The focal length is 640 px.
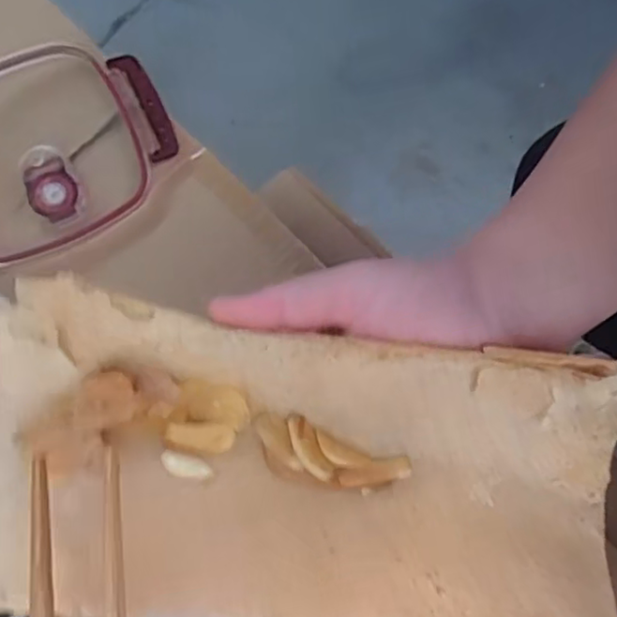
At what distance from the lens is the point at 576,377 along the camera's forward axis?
0.246 meters

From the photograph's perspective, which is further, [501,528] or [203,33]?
[203,33]

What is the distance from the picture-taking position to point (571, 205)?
0.292 meters

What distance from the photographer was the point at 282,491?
0.259m

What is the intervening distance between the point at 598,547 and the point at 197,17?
905mm

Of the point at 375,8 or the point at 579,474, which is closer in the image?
the point at 579,474

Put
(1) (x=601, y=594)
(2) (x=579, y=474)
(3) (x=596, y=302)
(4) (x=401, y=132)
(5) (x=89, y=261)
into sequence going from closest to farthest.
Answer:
1. (1) (x=601, y=594)
2. (2) (x=579, y=474)
3. (3) (x=596, y=302)
4. (5) (x=89, y=261)
5. (4) (x=401, y=132)

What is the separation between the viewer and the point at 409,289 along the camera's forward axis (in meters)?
0.262

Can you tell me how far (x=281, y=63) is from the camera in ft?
3.008

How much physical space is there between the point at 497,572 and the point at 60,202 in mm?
425

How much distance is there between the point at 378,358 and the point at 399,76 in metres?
0.752

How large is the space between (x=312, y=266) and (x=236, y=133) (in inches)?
18.62

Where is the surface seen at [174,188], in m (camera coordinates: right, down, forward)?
(-0.101, -0.092, 0.518)

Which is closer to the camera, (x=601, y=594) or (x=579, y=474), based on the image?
(x=601, y=594)

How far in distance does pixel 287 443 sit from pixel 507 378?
96 millimetres

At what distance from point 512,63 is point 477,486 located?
0.812 metres

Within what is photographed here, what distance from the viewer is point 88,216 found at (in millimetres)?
533

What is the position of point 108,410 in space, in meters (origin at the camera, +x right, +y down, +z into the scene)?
(-0.078, 0.040, 0.264)

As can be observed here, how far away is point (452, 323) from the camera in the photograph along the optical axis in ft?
0.842

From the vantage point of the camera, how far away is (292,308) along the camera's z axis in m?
0.258

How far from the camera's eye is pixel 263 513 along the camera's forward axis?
0.829ft

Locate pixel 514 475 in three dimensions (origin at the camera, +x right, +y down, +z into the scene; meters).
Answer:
(0.088, 0.072, 0.263)

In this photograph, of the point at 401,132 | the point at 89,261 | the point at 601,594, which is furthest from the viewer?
the point at 401,132
